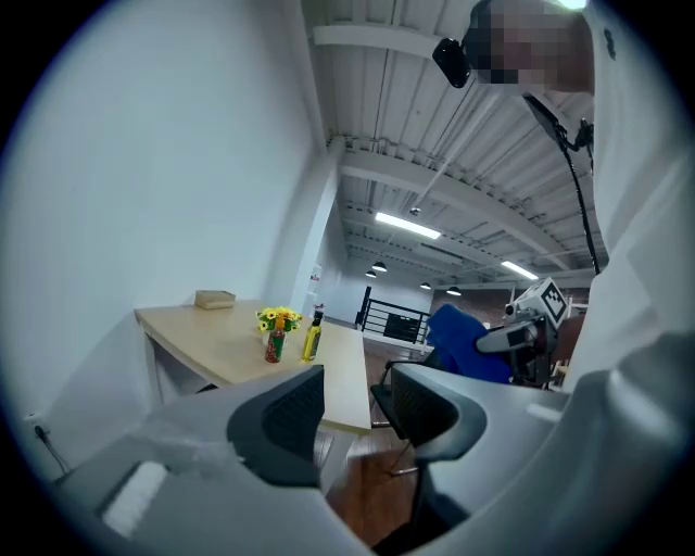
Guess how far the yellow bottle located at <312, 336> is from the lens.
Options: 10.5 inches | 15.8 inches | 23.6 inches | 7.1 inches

23.6 inches

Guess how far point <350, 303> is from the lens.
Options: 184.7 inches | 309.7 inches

184.7 inches

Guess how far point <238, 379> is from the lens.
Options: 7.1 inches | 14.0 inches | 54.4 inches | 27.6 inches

14.0 inches

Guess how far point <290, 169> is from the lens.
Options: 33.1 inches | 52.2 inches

52.2 inches

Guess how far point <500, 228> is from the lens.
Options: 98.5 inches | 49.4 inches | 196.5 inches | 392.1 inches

98.5 inches

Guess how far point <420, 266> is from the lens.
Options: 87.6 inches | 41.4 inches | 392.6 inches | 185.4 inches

185.4 inches

